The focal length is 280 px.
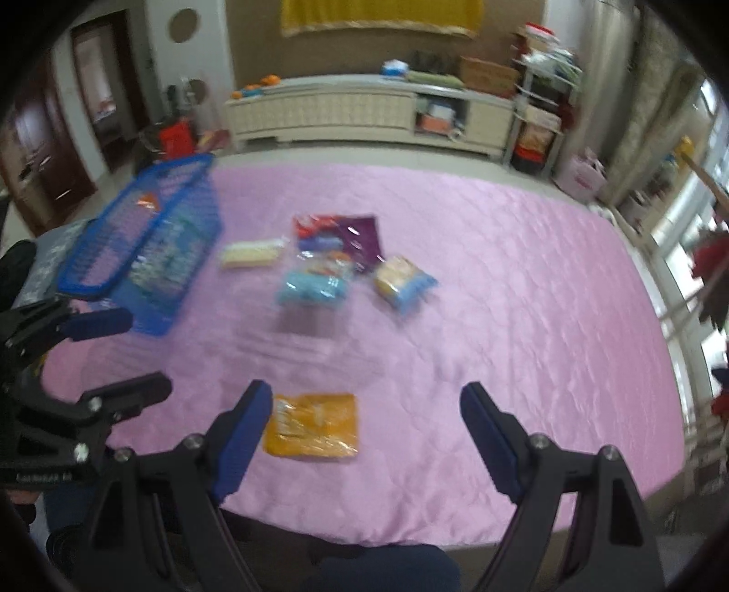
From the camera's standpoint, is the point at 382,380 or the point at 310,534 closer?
the point at 310,534

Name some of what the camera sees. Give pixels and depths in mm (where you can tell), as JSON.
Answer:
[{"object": "blue plastic basket", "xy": [137, 237]}, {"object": "pink-covered table", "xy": [501, 283], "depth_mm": 332}, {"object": "small orange-and-blue pack", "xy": [403, 280], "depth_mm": 301}, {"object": "pale yellow pack", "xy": [251, 256], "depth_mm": 337}, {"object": "long cream sideboard", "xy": [365, 109], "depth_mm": 1254}, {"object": "orange pack", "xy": [315, 424], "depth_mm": 237}]

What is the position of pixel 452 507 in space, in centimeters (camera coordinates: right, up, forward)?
(7.6, -17.6, 19.3)

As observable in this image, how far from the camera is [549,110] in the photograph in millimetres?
994

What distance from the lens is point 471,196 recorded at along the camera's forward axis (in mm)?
443

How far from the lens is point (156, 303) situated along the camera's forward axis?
0.256m

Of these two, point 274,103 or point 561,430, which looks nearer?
point 561,430

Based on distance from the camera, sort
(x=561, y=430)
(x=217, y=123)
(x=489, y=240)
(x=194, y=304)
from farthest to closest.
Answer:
1. (x=217, y=123)
2. (x=489, y=240)
3. (x=194, y=304)
4. (x=561, y=430)

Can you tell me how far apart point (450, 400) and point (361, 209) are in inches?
11.94

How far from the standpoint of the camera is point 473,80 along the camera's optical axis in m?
1.058

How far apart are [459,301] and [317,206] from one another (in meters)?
0.261

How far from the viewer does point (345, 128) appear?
1.353m

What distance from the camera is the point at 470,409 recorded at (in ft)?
0.327

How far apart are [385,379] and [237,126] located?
5.897 feet

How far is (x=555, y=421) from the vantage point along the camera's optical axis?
230 millimetres

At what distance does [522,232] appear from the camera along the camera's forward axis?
0.394 meters

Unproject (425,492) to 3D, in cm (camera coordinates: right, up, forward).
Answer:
(5.2, -16.1, 20.2)

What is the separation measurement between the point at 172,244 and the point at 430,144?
5.140ft
